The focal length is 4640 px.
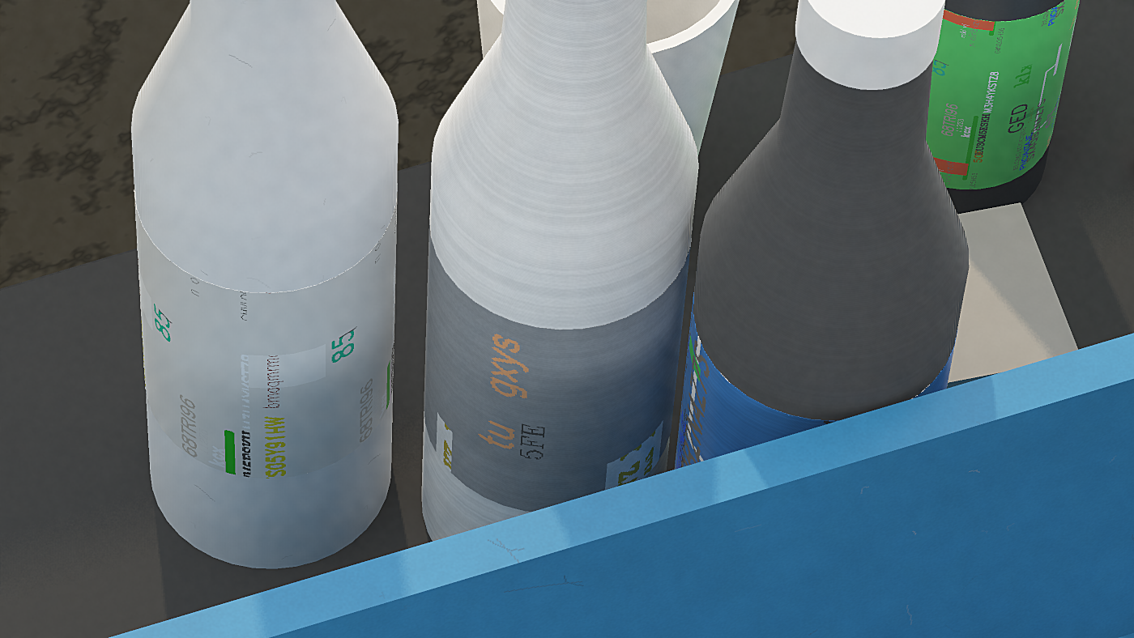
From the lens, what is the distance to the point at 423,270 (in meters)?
1.193

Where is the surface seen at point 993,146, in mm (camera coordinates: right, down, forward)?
(109, -44, 1183)

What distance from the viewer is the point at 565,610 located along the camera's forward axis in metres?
1.023

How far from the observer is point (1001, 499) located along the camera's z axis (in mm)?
1056

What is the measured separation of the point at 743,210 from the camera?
39.71 inches

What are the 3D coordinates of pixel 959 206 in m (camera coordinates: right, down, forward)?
(0.102, -0.029, 1.202)

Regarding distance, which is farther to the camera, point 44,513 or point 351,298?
point 44,513

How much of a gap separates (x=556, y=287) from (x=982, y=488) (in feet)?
0.356

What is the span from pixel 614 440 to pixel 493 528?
8.6cm

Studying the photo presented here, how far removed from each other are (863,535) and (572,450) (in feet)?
0.253

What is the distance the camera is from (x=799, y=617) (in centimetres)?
106.5

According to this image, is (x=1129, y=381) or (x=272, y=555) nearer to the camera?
(x=1129, y=381)

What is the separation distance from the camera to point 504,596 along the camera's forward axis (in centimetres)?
100.8

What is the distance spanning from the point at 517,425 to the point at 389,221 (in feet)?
0.191

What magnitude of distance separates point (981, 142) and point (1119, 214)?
5.4cm

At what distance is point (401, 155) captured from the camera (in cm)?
166.3

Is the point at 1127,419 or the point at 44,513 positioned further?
the point at 44,513

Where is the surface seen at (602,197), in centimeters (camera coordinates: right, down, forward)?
(0.8, -2.6, 101.4)

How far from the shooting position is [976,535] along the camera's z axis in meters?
1.065

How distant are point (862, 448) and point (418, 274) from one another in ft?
0.670

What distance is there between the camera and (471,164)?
1021 millimetres
